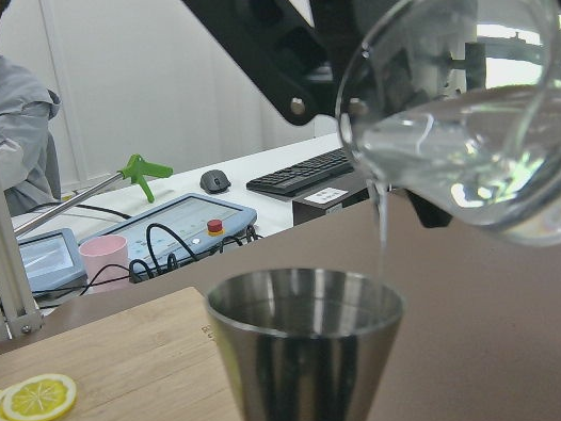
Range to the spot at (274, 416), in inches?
4.4 inches
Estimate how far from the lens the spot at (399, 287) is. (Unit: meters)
0.585 meters
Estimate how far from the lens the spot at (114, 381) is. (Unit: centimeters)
43.4 centimeters
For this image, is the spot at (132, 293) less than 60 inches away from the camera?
yes
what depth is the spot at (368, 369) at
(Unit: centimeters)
10.8 centimeters
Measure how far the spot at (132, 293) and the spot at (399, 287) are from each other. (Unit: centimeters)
31.6 centimeters
